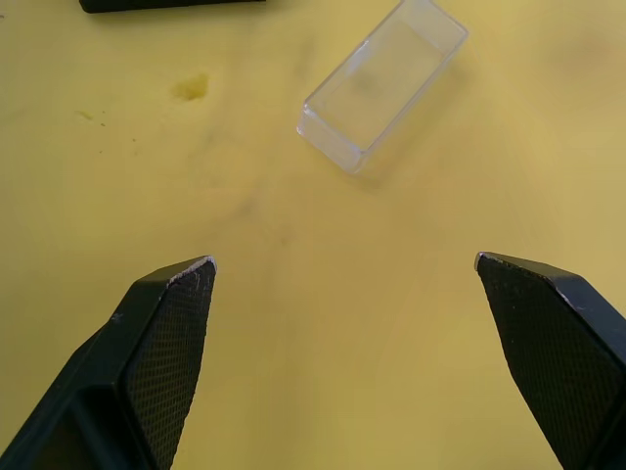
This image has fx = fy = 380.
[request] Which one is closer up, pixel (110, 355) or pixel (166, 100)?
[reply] For pixel (110, 355) versus pixel (166, 100), closer to the camera is pixel (110, 355).
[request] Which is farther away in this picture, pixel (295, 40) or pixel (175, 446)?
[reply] As for pixel (295, 40) and pixel (175, 446), the farther away is pixel (295, 40).
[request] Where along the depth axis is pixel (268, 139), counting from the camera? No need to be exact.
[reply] The range from the camera to pixel (268, 139) is 17 cm.
